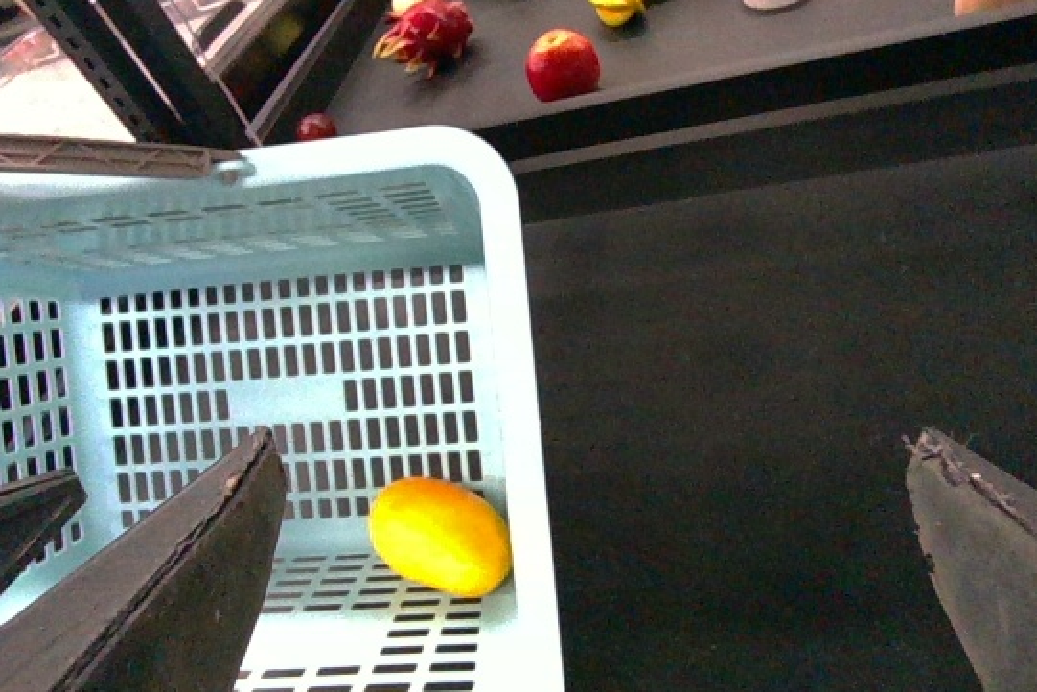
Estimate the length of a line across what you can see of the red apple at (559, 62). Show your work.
True size ≈ 9.6 cm
Edges: (525, 71), (596, 54)
Size in pixels = √((596 − 525)² + (71 − 54)²) = 73 px
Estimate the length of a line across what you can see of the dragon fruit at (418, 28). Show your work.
True size ≈ 13.0 cm
Edges: (390, 16), (463, 49)
Size in pixels = √((463 − 390)² + (49 − 16)²) = 80 px
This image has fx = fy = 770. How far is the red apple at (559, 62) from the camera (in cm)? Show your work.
Depth = focal length × true size ÷ size in pixels = 770 × 9.6 ÷ 73 = 101.3 cm
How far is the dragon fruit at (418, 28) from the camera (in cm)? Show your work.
Depth = focal length × true size ÷ size in pixels = 770 × 13.0 ÷ 80 = 125.1 cm
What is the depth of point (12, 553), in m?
0.256
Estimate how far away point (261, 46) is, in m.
1.242
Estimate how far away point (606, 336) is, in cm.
67.3
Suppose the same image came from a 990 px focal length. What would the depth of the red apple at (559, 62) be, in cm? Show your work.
Depth = focal length × true size ÷ size in pixels = 990 × 9.6 ÷ 73 = 130.2 cm
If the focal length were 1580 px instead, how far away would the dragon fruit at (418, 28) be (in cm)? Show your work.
Depth = focal length × true size ÷ size in pixels = 1580 × 13.0 ÷ 80 = 256.8 cm
